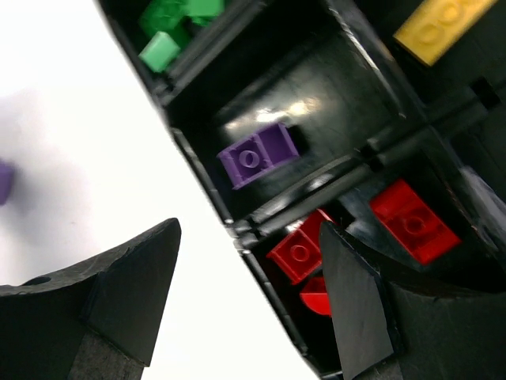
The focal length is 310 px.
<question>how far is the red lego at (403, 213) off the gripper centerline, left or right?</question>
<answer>The TCP must translate sideways to align with the red lego at (403, 213), by 0.111 m to the right.</answer>
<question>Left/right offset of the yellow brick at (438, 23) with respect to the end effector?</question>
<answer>The side offset from the fingertips to the yellow brick at (438, 23) works out to 0.129 m to the right.</answer>
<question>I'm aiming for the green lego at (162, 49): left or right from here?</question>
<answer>To grasp the green lego at (162, 49), the jaws have to slide left.</answer>
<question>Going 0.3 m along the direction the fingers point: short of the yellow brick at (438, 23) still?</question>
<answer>nope</answer>
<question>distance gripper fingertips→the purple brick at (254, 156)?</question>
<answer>The purple brick at (254, 156) sits 0.107 m from the gripper's fingertips.</answer>
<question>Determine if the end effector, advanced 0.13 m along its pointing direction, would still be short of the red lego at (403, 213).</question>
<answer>nope</answer>
